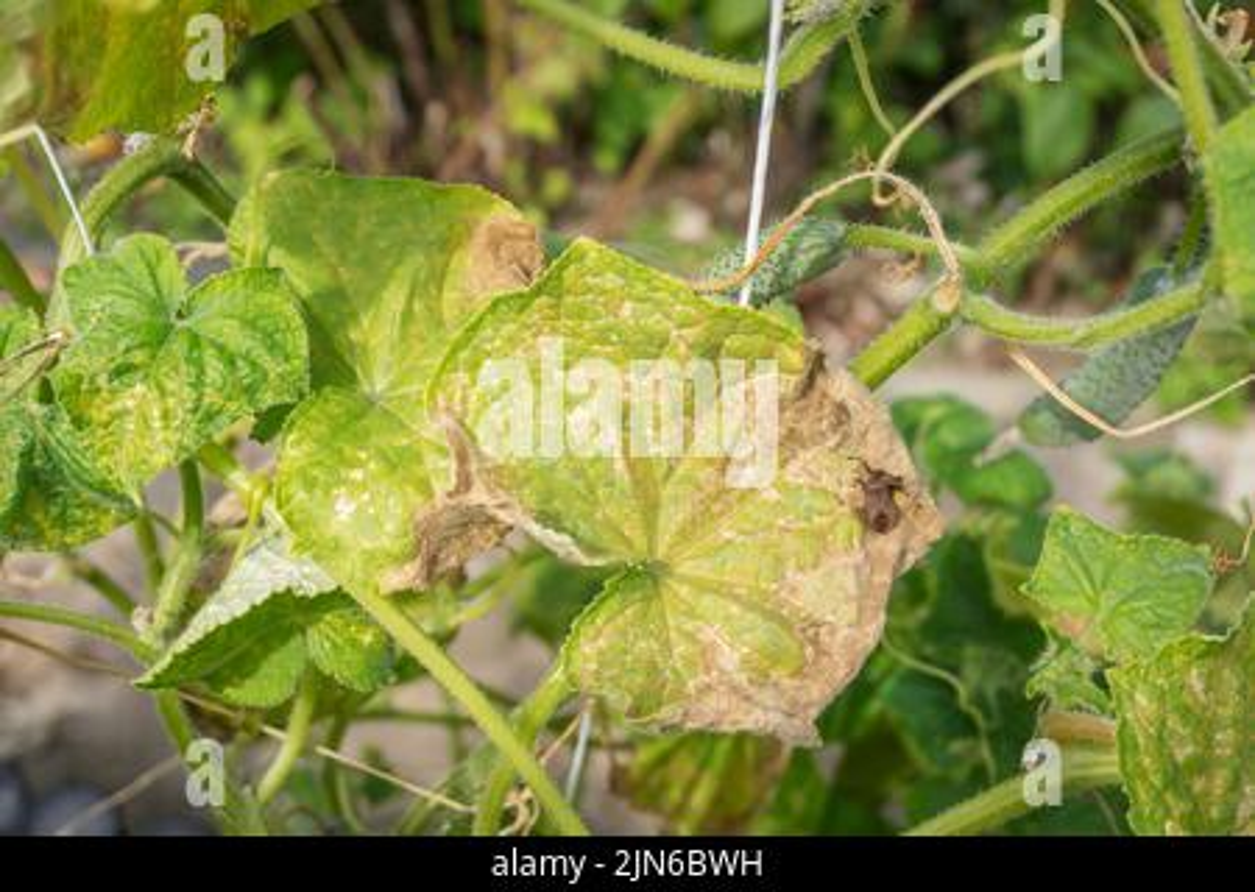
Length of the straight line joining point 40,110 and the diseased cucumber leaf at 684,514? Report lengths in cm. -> 19.7 cm
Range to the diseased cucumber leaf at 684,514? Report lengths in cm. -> 75.3 cm
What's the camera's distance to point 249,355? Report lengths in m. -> 0.770 m
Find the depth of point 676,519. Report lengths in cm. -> 75.2 cm
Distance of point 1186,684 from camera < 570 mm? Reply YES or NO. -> NO
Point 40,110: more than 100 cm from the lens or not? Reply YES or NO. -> NO
